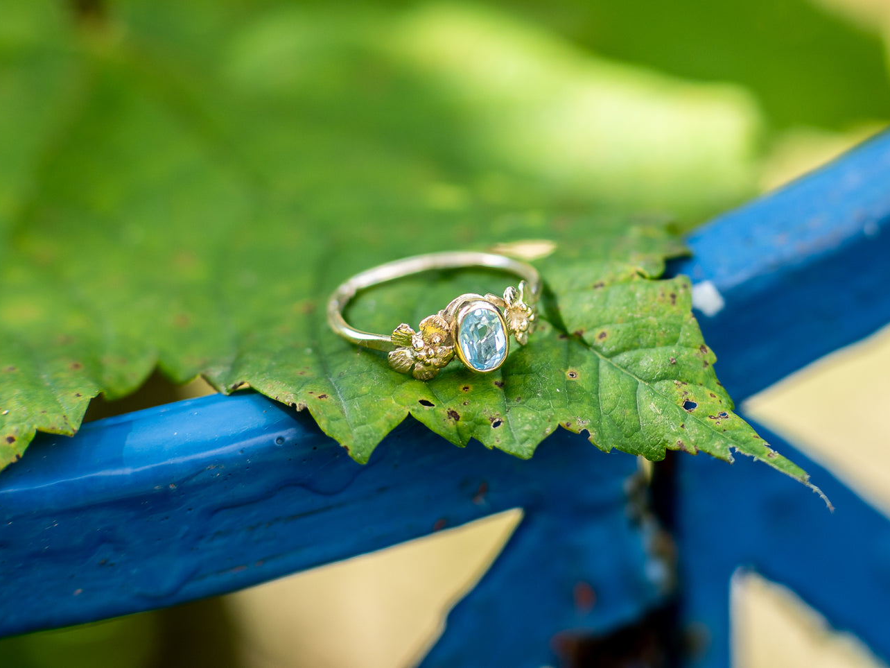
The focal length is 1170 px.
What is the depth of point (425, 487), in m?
0.106
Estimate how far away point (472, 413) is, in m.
0.102
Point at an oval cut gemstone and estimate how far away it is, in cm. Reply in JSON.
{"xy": [483, 339], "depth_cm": 10.9}
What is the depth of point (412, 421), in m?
0.103
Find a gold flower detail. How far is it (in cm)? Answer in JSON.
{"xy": [421, 348], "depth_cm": 11.1}
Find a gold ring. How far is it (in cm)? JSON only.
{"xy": [450, 325], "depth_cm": 11.4}
